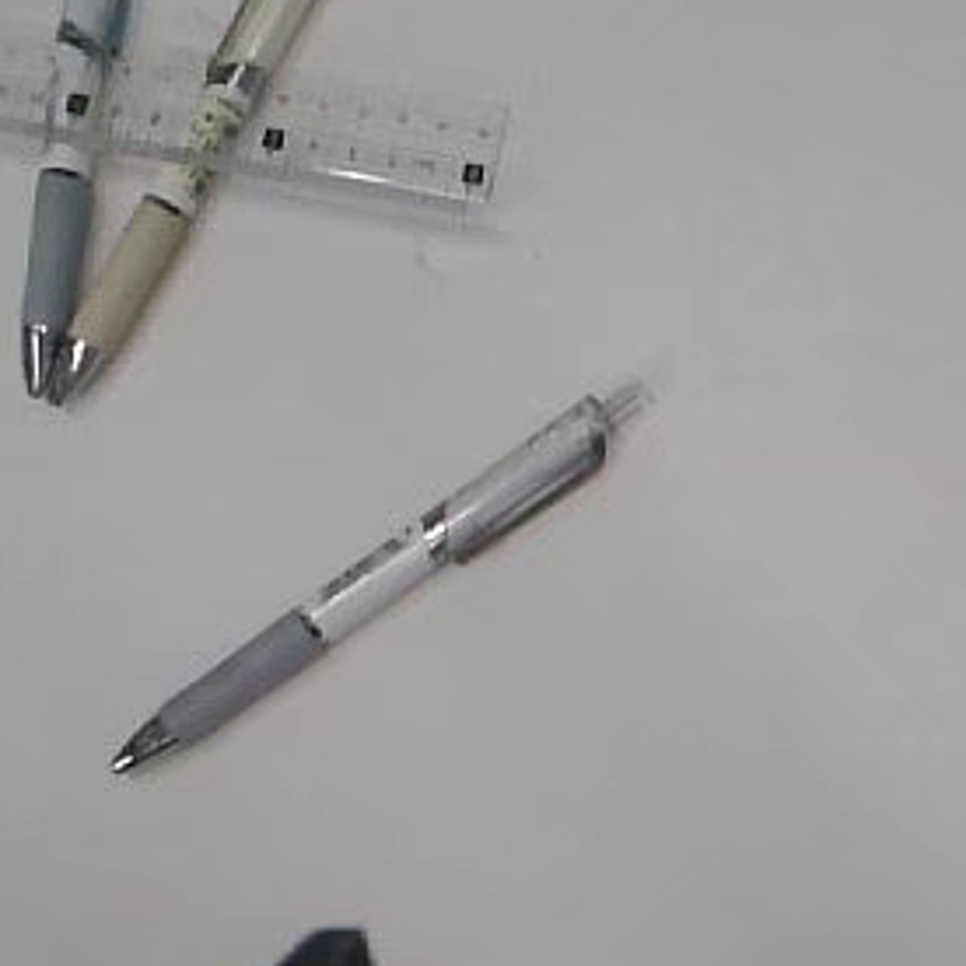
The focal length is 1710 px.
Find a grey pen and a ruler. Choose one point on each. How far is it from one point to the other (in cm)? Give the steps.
Grey pen: pixel (568, 449), depth ≈ 39.8 cm
Ruler: pixel (327, 134), depth ≈ 41.8 cm
Gap in the image plane ≈ 9.9 cm
Depth gap = 41.8 - 39.8 = 2.0 cm
Total distance = √(gap in the image plane² + depth gap²) = √(9.9² + 2.0²) = 10.1 cm
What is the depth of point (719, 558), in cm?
40.1
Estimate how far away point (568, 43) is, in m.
0.429
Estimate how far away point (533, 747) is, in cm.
39.5
